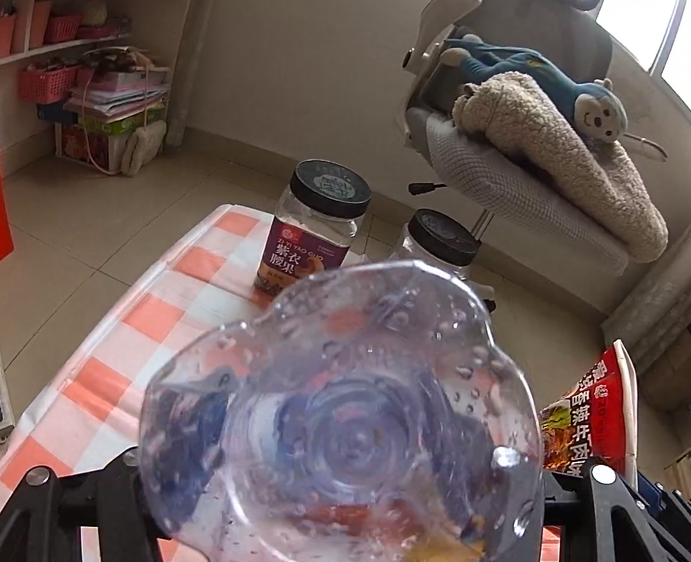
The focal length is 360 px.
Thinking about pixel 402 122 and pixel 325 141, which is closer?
pixel 402 122

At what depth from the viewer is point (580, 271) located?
131.9cm

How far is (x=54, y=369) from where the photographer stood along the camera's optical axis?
1.623 feet

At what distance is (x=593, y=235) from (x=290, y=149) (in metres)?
1.045

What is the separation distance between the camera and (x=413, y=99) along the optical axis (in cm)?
76.4

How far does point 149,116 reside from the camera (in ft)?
3.211

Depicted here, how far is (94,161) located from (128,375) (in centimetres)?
103.5

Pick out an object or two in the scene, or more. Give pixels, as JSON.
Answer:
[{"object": "crumpled clear plastic bottle", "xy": [340, 436]}]

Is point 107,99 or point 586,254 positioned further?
point 107,99

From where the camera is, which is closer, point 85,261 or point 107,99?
point 85,261

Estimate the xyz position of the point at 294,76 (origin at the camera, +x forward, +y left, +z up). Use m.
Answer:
(1.077, 0.160, 0.697)

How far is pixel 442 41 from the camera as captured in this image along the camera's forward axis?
0.619m

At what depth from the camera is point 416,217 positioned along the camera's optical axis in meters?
0.426

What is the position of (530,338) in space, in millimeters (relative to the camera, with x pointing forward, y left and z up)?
(1141, -655, -194)

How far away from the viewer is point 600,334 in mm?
1400

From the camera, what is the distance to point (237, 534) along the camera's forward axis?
2.29 inches

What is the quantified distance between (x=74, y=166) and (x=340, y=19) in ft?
3.372

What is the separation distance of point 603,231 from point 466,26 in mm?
518
